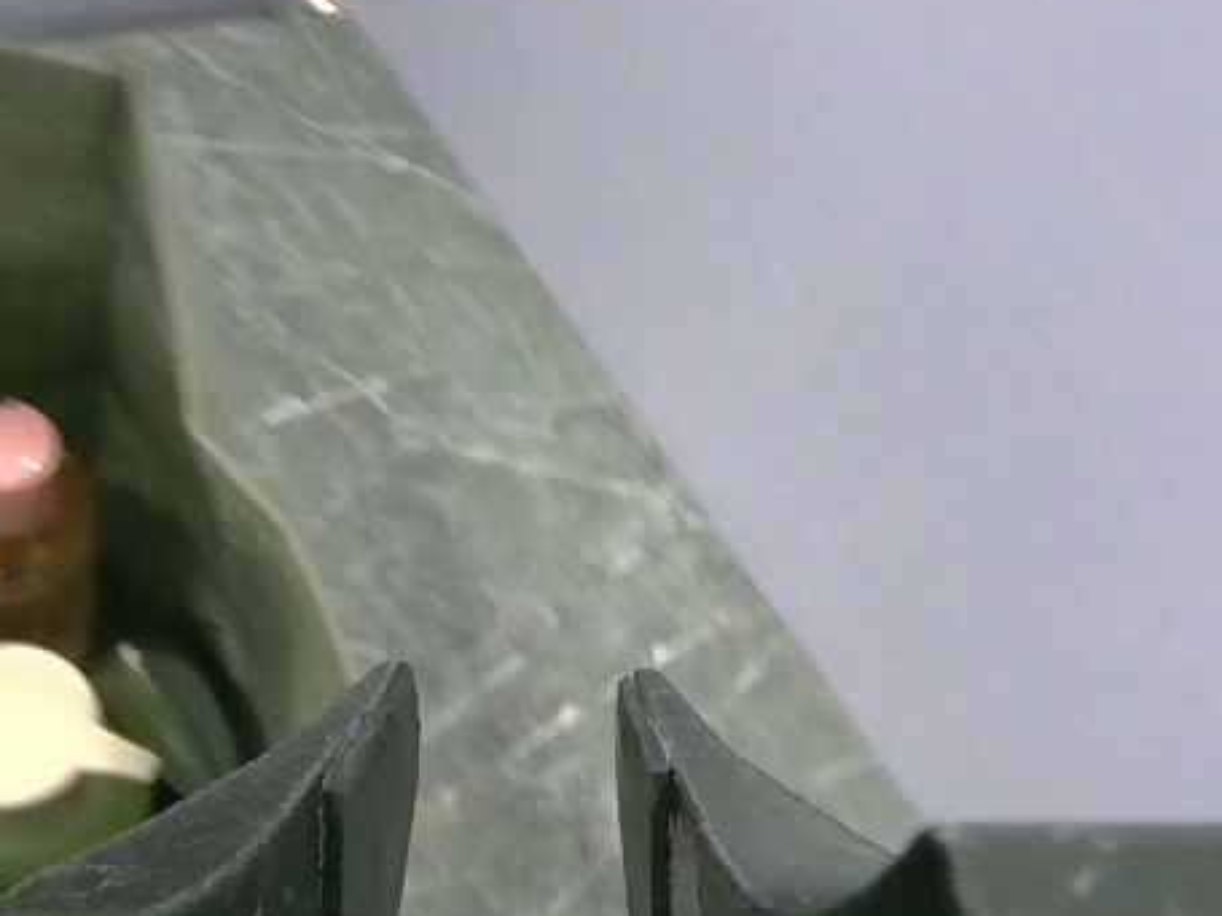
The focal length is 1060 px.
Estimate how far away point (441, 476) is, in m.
0.608
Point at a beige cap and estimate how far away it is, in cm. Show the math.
Pixel: (4, 723)
Opposite edges: (10, 643), (44, 801)
Apparent size = √((44 - 10)² + (801 - 643)²) = 162 px
Actual size ≈ 4.7 cm
Depth = focal length · actual size / apparent size = 1060 · 4.7 / 162 = 30.8 cm
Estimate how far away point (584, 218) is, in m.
0.658
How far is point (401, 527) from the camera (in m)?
0.582
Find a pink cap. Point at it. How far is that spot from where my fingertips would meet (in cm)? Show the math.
Where the fingertips would meet: at (535, 676), depth ≈ 14.9 cm
Pink cap: at (4, 455), depth ≈ 30.7 cm
Forward = object depth - fingertip depth = 30.7 - 14.9 = 15.8 cm
Right of the fingertips ≈ -15.9 cm
Down from the fingertips ≈ -4.6 cm
Distance = √(forward² + right² + down²) = √(15.8² + (-15.9)² + (-4.6)²) = 22.9 cm
